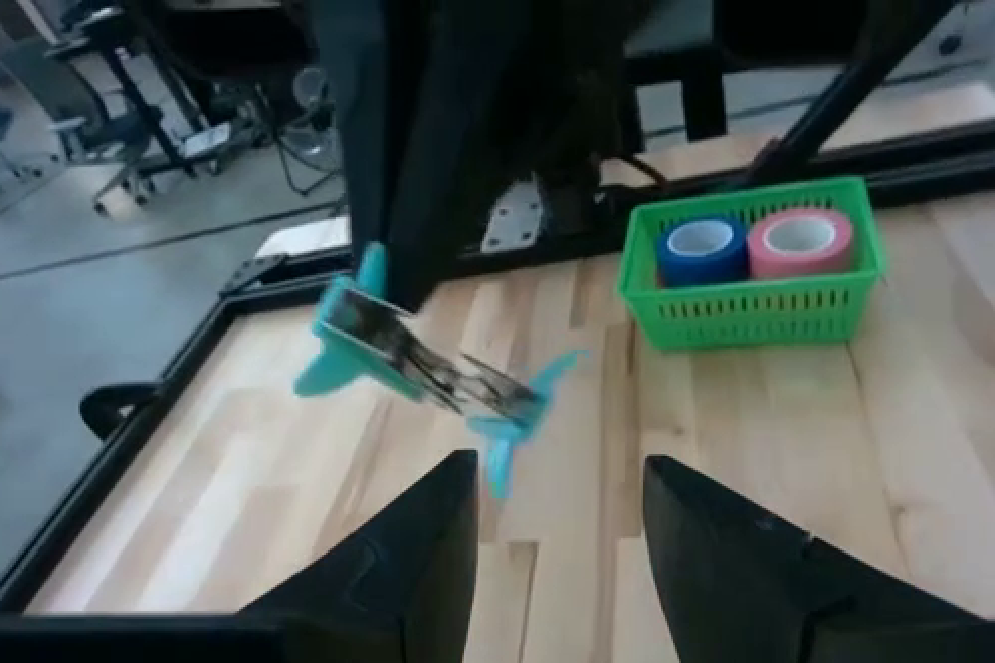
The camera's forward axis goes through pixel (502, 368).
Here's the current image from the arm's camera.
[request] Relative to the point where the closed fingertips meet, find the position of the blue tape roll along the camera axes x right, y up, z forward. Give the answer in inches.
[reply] (5.3, 4.3, 13.9)
